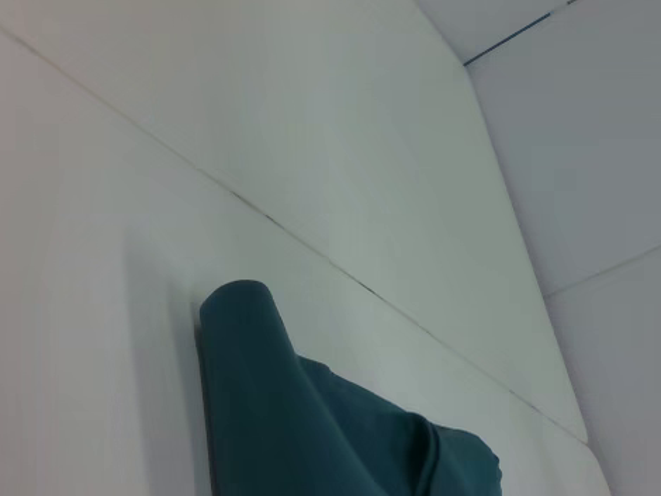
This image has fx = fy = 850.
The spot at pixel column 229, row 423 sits 13.6 inches from the camera.
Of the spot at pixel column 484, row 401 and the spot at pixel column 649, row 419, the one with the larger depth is the spot at pixel column 649, row 419.
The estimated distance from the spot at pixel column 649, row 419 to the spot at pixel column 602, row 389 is 2.3 inches.
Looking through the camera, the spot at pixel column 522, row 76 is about 45.6 inches away.
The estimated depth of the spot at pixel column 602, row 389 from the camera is 37.0 inches.
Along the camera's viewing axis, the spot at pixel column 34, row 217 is 12.9 inches out.
